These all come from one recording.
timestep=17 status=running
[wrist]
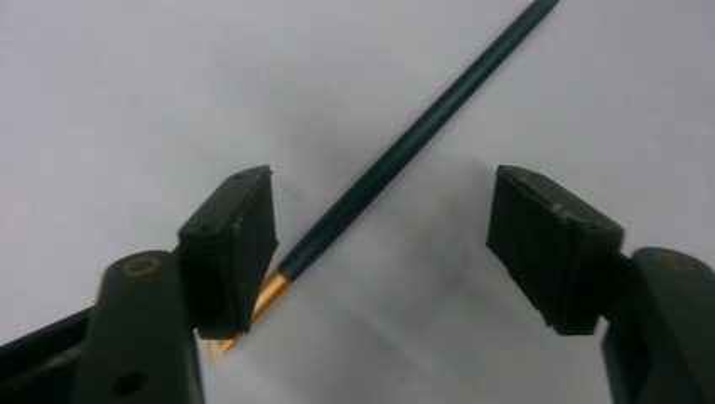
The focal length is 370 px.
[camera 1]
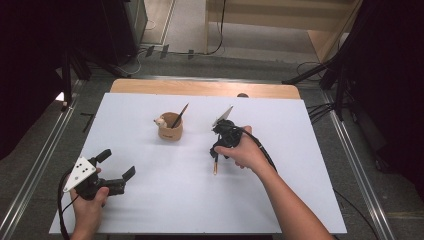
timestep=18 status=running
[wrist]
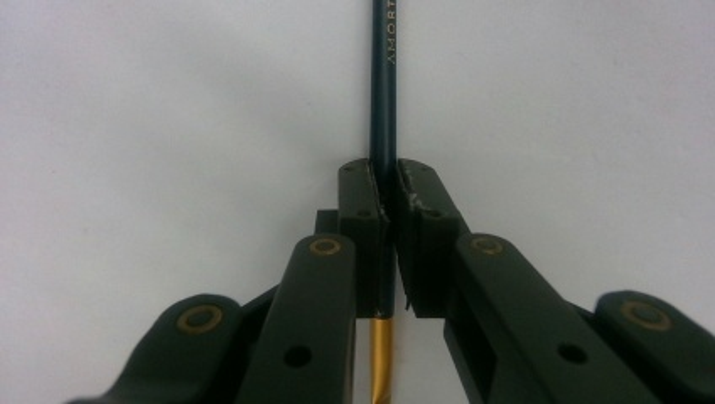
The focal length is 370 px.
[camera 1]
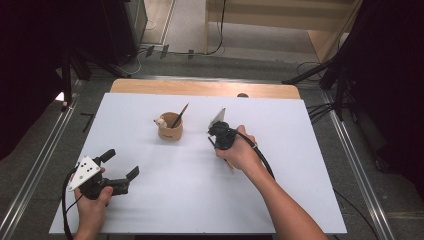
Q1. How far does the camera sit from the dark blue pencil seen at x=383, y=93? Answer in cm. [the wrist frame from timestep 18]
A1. approx. 10.0 cm

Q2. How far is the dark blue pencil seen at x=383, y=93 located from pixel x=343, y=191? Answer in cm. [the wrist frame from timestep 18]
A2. approx. 3.3 cm

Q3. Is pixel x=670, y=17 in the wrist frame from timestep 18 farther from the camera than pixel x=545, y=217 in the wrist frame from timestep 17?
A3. yes

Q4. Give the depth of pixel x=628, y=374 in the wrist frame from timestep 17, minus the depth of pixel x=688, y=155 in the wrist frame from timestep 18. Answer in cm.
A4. -4.5 cm

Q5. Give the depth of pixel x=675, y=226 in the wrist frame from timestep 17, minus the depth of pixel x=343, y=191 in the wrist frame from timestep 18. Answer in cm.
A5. 2.1 cm

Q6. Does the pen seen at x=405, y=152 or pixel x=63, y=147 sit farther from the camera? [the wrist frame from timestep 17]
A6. pixel x=63, y=147

